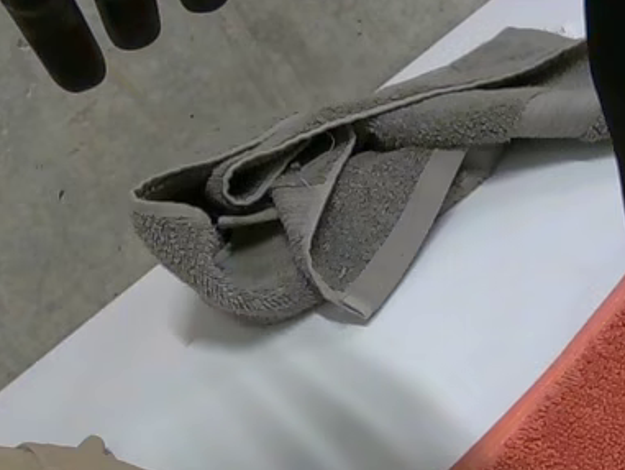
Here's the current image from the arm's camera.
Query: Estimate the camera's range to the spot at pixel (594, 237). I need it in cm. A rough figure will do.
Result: ~31cm
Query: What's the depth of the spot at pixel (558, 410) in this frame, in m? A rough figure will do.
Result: ~0.23m
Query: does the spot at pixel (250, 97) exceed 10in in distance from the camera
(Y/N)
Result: Y
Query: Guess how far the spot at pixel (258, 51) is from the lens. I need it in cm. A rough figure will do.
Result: ~60cm
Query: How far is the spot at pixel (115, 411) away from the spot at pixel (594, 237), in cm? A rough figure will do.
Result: ~30cm
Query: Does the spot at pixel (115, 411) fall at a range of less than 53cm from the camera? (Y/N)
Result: Y
